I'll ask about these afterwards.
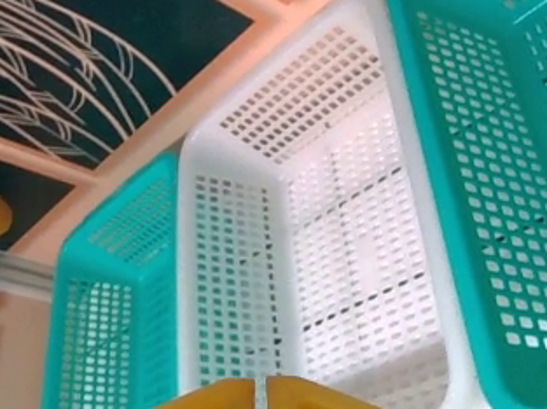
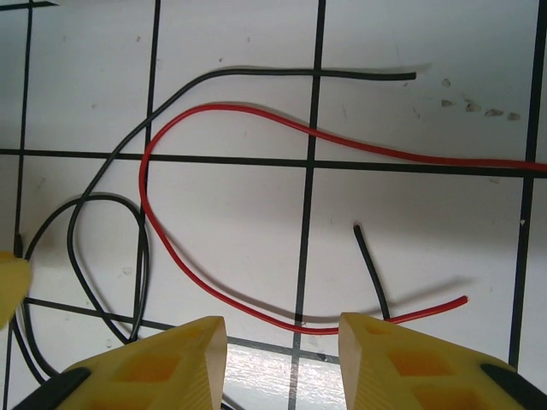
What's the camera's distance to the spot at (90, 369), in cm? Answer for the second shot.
6.4
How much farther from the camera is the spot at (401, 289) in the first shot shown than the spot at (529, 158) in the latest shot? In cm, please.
40.2
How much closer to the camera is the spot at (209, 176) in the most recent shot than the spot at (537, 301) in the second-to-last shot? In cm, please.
21.0
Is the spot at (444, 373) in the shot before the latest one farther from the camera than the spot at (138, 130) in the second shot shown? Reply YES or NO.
YES.
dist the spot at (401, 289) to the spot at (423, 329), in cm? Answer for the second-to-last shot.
4.0
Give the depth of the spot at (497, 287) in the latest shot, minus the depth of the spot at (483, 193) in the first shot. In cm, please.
-27.8
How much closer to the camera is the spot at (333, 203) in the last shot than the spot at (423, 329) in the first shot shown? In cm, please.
35.0
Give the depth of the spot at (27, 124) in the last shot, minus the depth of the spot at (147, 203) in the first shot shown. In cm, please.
-54.3
